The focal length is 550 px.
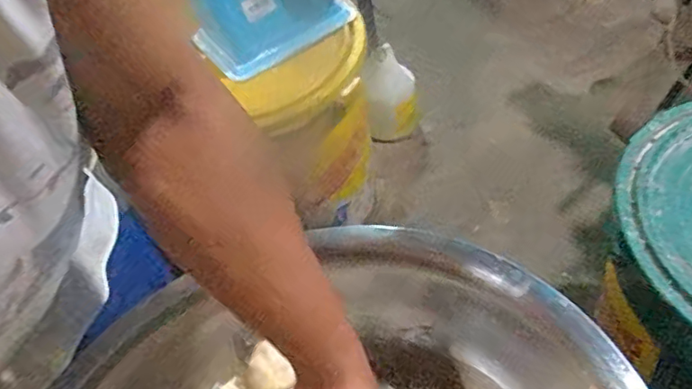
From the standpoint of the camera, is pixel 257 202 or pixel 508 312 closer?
pixel 257 202

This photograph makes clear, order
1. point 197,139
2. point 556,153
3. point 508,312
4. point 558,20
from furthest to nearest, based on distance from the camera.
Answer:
point 558,20
point 556,153
point 508,312
point 197,139

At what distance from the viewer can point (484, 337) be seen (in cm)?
52.3

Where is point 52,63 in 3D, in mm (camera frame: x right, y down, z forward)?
(-132, -61, 288)

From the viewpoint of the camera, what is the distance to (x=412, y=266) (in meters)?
0.546

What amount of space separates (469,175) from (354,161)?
629 millimetres

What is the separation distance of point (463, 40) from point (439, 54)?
0.349 ft

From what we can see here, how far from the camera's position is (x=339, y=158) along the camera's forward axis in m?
1.051

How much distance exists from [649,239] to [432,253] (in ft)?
1.042

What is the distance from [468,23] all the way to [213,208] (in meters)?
1.834

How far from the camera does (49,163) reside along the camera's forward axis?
1.083ft

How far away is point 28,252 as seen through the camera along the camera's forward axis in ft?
1.160

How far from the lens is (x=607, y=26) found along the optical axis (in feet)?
5.303

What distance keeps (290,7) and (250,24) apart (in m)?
0.071

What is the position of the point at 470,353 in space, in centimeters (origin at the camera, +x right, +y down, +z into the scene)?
(12.8, 16.2, 55.1)

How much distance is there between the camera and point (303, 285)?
42.0cm

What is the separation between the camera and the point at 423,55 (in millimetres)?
2078

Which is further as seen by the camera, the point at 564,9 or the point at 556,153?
the point at 564,9

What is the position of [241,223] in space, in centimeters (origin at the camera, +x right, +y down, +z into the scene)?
(-6.9, 2.0, 40.7)

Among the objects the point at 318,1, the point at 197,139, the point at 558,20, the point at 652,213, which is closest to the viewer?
the point at 197,139

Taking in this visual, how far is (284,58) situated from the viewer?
0.980 meters

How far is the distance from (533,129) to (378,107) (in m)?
0.519

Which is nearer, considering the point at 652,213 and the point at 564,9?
the point at 652,213
